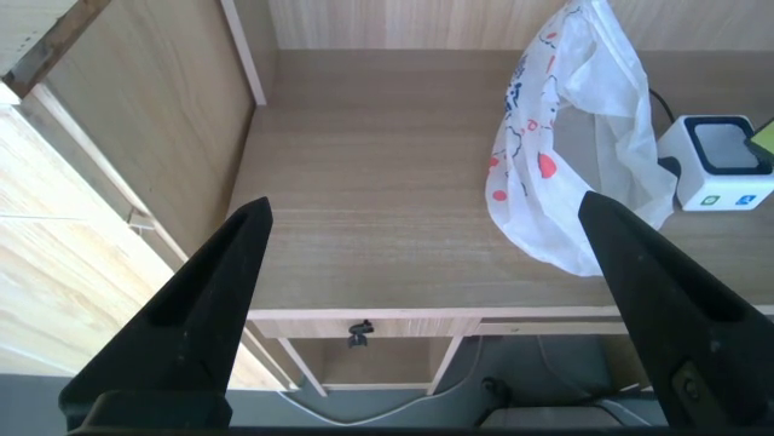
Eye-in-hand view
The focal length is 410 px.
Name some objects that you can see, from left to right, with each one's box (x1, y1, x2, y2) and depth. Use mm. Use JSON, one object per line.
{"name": "white plastic bag", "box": [485, 0, 676, 276], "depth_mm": 564}
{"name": "white electronic device", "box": [658, 115, 774, 211], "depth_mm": 468}

